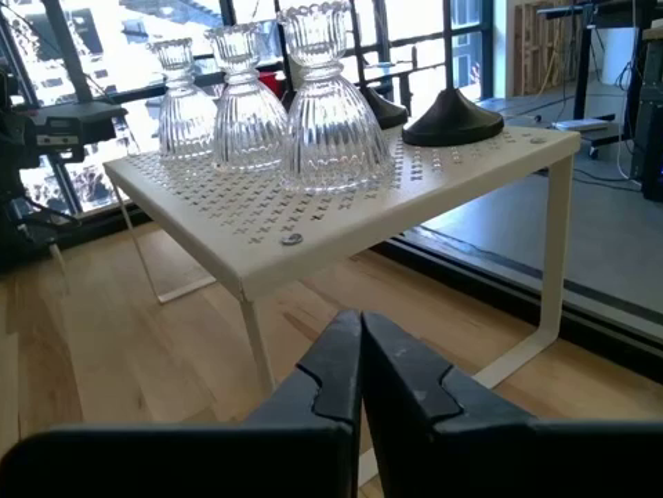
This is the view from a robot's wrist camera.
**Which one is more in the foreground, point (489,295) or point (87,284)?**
Point (489,295) is closer to the camera.

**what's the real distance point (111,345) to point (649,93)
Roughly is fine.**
My estimate is 300 cm.

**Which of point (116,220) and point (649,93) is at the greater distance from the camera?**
Point (649,93) is further away.

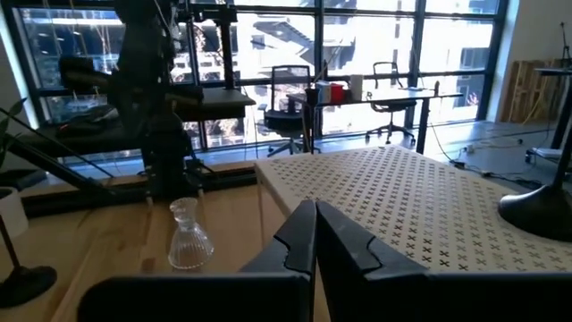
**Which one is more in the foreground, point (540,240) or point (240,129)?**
Point (540,240) is closer to the camera.

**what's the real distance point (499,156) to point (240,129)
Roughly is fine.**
My estimate is 311 cm.

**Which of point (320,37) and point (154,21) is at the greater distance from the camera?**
Point (320,37) is further away.

